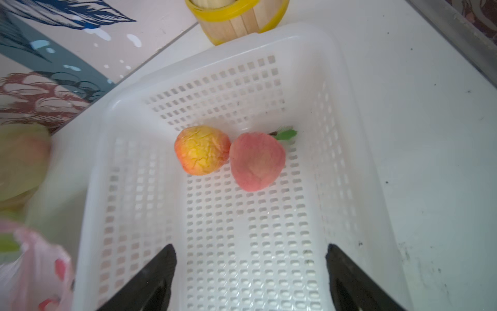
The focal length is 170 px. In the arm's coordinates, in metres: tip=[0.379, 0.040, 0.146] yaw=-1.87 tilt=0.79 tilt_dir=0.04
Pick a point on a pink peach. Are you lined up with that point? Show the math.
Pink peach: pixel (256, 161)
Going straight down, the gripper lands at: (283, 227)
Gap right in the picture: about -0.018 m
Gap up in the picture: about 0.065 m
Picture right, in the arm's axes = (cos(yaw), sin(yaw)) = (cos(-1.87), sin(-1.87)) = (-0.295, -0.956)
Picture up, in the arm's axes = (-sin(yaw), cos(yaw)) = (0.956, -0.295)
Move = gap right * picture right + gap up * picture up = -0.018 * (-0.295, -0.956) + 0.065 * (0.956, -0.295) = (0.067, -0.002) m
Target = tip + move = (0.379, 0.040) + (0.067, -0.002) = (0.446, 0.038) m
Distance to move = sqrt(0.067^2 + (-0.002)^2) = 0.067 m
Lined up (within 0.02 m)? 0.067 >= 0.02, so no
